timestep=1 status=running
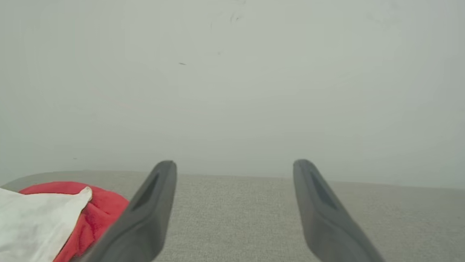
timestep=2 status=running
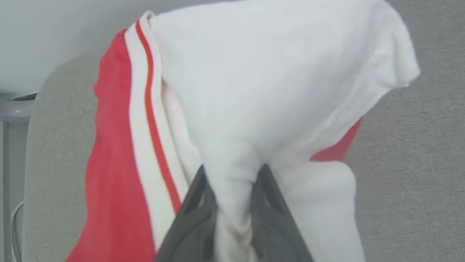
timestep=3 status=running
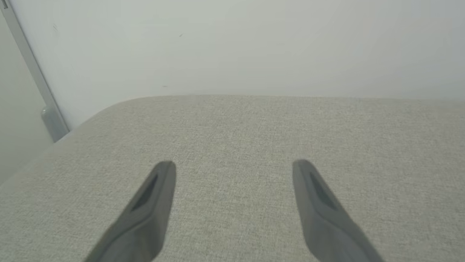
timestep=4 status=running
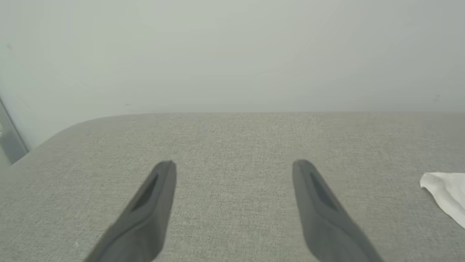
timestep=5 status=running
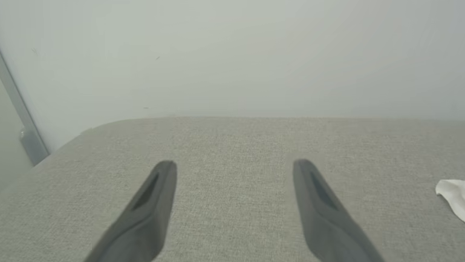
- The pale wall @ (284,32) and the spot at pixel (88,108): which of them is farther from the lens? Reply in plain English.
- The spot at pixel (88,108).
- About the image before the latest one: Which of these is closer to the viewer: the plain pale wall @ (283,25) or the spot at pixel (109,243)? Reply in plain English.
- It's the spot at pixel (109,243).
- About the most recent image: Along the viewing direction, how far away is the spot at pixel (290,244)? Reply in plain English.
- Looks like 22 cm.
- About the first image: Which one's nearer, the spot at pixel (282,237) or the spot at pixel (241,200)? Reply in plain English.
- Closer: the spot at pixel (282,237)
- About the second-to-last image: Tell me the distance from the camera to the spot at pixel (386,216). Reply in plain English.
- I'd estimate 22 cm.
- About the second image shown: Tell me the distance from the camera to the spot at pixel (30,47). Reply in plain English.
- Depth: 58 cm.
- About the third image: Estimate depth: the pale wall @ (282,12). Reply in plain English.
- It's about 54 cm away.
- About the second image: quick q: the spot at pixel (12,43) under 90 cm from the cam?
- yes
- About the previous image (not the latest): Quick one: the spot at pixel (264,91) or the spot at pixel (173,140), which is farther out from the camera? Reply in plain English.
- The spot at pixel (264,91) is the more distant one.
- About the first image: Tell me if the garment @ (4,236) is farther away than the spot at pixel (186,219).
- no
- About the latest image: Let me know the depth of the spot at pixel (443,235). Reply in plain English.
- 21 cm, roughly.
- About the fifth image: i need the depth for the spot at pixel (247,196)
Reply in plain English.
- I'd say 27 cm.
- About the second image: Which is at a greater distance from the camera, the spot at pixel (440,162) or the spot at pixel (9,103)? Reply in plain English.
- It's the spot at pixel (9,103).
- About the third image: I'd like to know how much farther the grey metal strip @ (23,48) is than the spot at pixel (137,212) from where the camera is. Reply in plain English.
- Something like 64 cm.
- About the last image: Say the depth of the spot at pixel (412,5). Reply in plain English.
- Looks like 49 cm.
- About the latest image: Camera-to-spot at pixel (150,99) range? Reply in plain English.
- Maybe 69 cm.
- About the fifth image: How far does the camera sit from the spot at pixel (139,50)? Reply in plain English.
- I'd say 64 cm.
